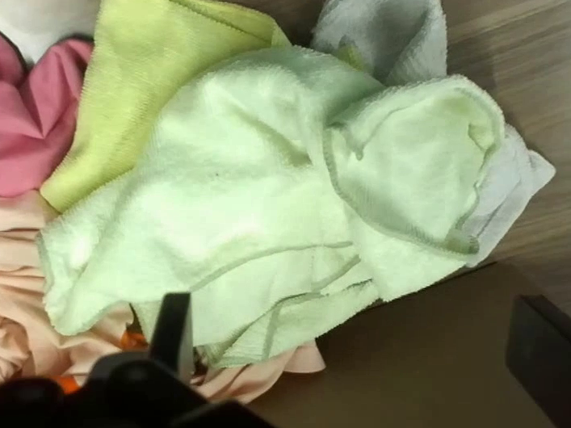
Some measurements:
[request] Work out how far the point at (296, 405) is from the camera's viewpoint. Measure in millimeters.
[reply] approximately 416 millimeters
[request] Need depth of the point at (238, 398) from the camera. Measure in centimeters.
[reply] approximately 41.4 centimeters
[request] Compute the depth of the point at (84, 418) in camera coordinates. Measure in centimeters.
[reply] approximately 10.6 centimeters
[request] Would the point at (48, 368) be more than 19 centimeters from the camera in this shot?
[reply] yep
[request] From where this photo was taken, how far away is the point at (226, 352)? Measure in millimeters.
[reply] approximately 400 millimeters
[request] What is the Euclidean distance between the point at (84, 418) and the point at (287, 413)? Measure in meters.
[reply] approximately 0.325 meters
